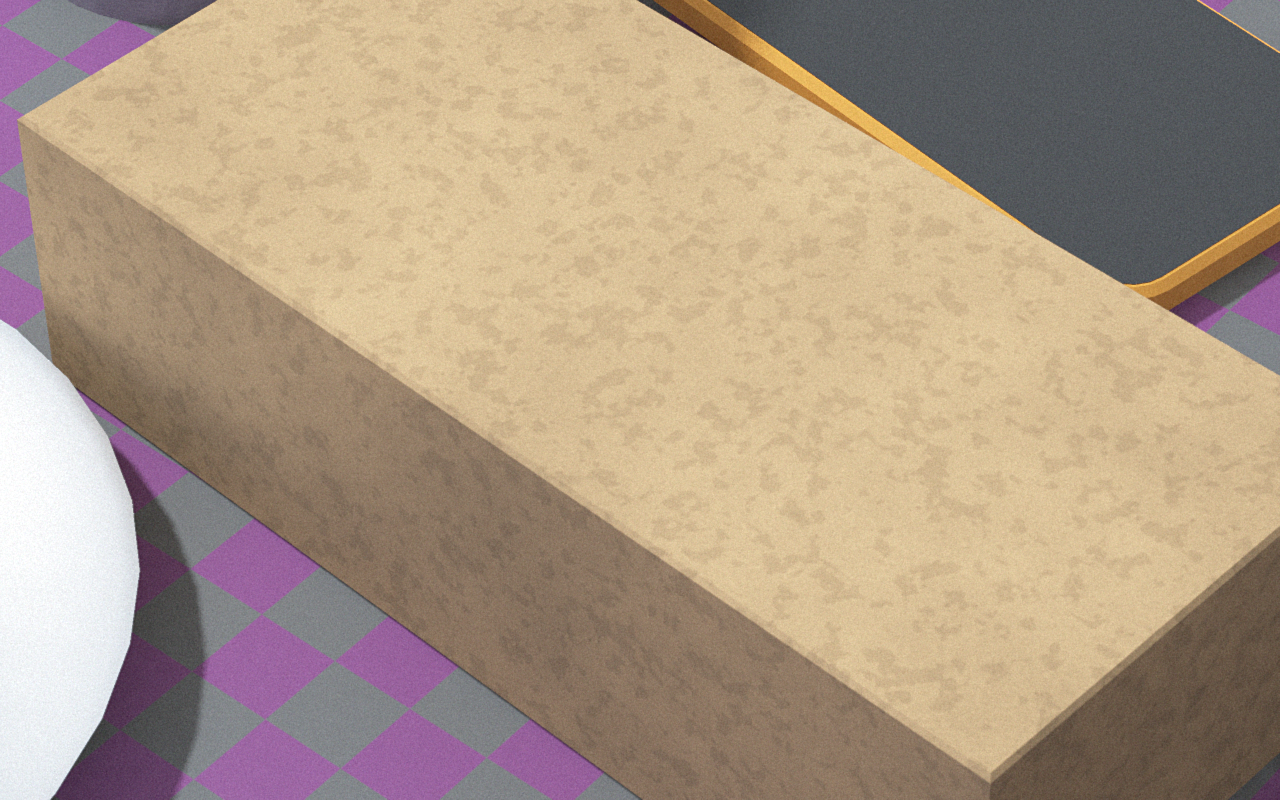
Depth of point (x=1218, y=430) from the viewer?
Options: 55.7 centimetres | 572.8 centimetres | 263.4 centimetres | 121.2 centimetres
55.7 centimetres
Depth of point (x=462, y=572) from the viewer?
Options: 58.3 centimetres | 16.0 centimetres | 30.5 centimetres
58.3 centimetres
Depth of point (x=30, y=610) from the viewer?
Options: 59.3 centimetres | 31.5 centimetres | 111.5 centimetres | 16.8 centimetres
59.3 centimetres
